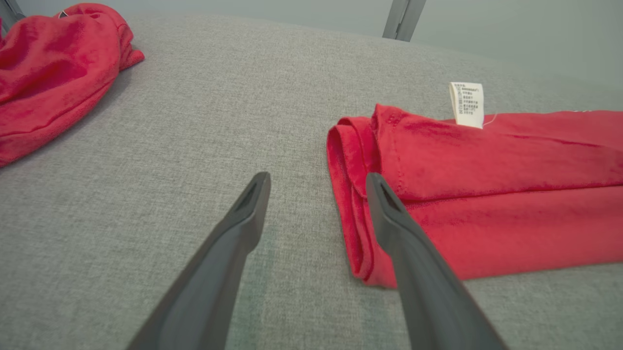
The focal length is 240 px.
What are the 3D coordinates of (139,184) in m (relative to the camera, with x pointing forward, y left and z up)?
(0.134, 0.099, -0.006)

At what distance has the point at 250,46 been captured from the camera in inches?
9.85

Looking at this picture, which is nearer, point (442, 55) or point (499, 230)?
point (499, 230)

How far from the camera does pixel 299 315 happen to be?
108 millimetres

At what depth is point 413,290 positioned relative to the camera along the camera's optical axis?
65 mm

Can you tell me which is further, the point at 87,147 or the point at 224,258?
the point at 87,147

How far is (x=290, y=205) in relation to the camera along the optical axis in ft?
0.45

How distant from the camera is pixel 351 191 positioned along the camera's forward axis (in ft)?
0.45

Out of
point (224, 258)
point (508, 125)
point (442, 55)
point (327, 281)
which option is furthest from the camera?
point (442, 55)

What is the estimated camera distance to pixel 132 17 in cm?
28.5

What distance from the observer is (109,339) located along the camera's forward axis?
95 millimetres

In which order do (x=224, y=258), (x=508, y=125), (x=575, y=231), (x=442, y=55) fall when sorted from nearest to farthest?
(x=224, y=258), (x=575, y=231), (x=508, y=125), (x=442, y=55)

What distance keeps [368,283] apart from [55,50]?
0.838ft

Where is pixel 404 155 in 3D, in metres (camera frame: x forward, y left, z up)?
(0.133, -0.052, 0.011)

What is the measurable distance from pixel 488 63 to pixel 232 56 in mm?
327

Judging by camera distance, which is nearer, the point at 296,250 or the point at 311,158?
the point at 296,250

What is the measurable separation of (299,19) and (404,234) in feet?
2.10

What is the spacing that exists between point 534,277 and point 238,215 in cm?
16.3

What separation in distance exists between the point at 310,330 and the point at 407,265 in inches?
2.46

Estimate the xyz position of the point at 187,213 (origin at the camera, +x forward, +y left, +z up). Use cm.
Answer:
(12.8, 6.7, -2.1)

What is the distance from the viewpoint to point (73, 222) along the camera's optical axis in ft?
0.39

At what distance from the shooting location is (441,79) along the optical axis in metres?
0.25

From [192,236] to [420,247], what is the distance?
10.6cm
